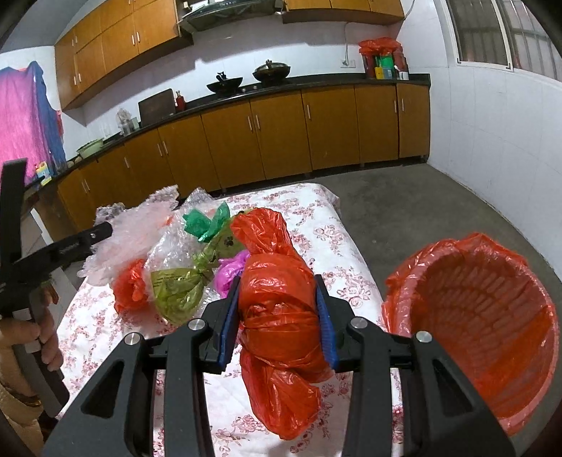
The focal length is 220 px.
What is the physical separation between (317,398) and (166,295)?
20.8 cm

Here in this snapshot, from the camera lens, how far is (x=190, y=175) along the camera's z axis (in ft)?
5.423

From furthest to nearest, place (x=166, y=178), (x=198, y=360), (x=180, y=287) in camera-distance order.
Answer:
1. (x=166, y=178)
2. (x=180, y=287)
3. (x=198, y=360)

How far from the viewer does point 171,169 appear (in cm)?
160.5

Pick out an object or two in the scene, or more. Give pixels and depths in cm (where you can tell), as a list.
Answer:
- knotted red plastic bag [279,309]: 9.1 cm
- red-lined wicker basket [494,309]

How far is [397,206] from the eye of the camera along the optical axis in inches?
48.78

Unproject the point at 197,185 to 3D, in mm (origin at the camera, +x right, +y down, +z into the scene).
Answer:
(-686, -353, 1707)

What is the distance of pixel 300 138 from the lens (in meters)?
1.561

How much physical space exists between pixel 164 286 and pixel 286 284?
0.628 ft

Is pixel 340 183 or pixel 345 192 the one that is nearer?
pixel 345 192

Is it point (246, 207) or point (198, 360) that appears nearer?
point (198, 360)

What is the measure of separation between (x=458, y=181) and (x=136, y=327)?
2051 millimetres

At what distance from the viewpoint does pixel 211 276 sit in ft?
0.884

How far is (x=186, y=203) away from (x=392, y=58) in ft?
7.289

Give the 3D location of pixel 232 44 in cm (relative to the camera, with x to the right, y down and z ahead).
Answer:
(-44.8, -171.3, 149.2)

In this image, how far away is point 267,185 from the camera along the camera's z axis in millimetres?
1786

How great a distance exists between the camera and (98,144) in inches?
64.43

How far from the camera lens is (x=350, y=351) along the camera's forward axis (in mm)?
65
